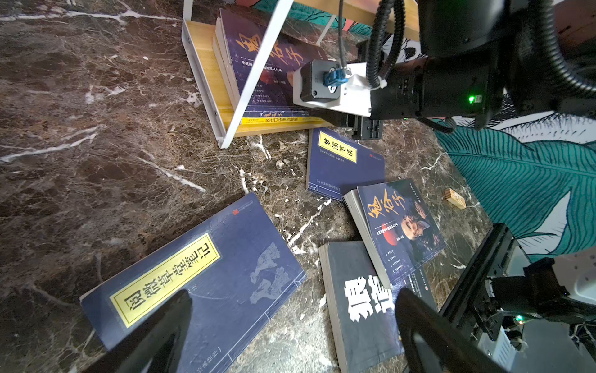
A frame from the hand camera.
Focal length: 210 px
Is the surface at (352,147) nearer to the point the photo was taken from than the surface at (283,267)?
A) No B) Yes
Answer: A
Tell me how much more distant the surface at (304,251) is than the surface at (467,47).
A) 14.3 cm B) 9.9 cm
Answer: A
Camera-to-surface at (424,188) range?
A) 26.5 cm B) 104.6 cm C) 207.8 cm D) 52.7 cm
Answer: D
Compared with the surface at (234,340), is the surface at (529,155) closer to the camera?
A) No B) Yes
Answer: A
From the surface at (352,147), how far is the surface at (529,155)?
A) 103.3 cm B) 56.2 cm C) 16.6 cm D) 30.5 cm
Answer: B
